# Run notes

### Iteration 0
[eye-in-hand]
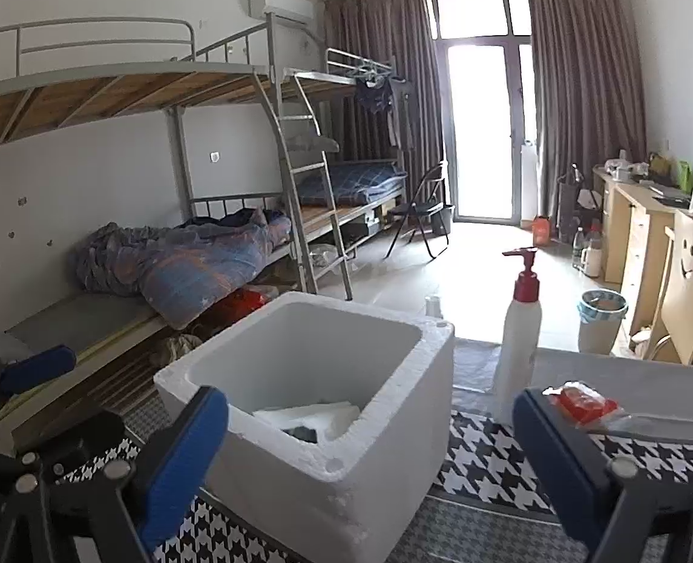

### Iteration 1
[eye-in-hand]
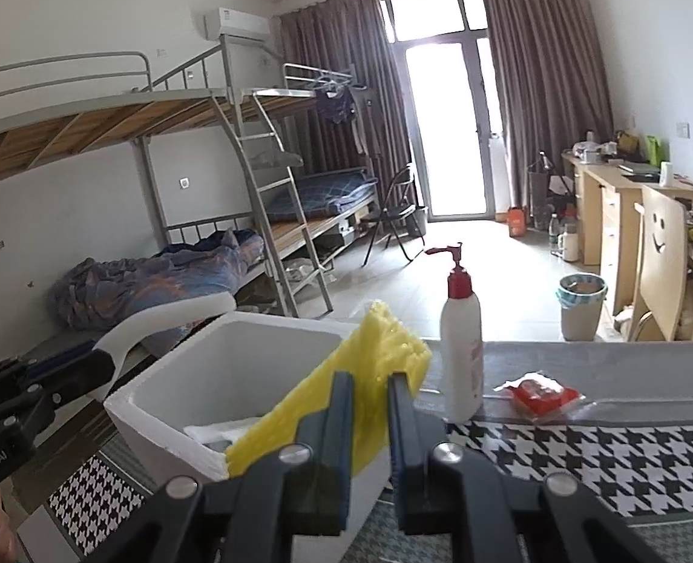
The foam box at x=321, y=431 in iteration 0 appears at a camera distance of 0.21 m.
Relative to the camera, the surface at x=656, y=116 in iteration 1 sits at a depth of 1.59 m.
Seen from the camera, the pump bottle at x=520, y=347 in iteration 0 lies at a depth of 0.33 m.
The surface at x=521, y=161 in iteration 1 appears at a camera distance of 3.19 m.
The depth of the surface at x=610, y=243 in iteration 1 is 1.54 m.
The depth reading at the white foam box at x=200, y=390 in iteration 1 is 0.33 m.
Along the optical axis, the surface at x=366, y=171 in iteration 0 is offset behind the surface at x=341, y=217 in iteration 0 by 0.81 m.
